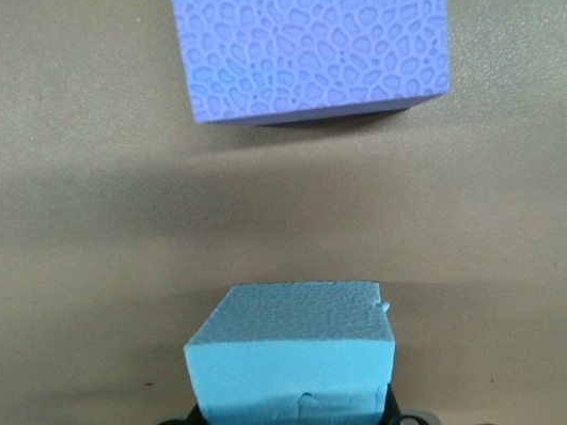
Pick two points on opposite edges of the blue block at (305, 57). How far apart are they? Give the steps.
Physical span ≈ 5.7 cm
Edge pixels: (183, 57), (447, 57)
Span in the image = 447 - 183 = 264 px
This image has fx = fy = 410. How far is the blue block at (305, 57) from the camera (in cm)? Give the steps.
Distance from the camera = focal length * physical span / span in the image = 410 * 5.7 / 264 = 8.9 cm
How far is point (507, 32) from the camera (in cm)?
14.1
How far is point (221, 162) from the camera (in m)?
0.155
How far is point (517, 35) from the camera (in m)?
0.141
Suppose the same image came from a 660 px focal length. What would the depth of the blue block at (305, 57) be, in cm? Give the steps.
Distance from the camera = focal length * physical span / span in the image = 660 * 5.7 / 264 = 14.2 cm
